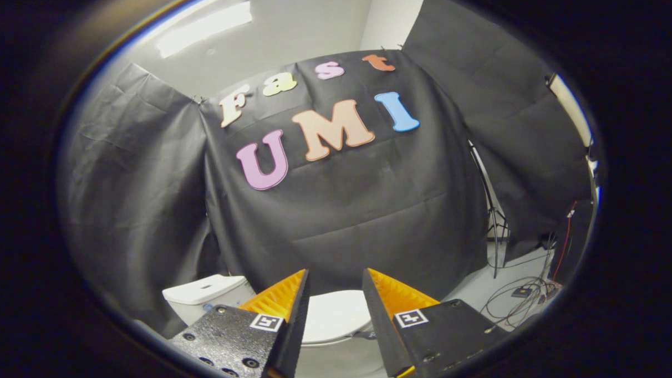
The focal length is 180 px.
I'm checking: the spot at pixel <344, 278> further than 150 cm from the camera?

no

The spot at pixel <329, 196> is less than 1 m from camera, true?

yes

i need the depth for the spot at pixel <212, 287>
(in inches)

13.5 in

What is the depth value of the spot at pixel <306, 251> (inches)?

28.0 in

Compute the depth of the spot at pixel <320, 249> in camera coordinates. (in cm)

70.7 cm

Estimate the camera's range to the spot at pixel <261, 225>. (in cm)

75.8 cm

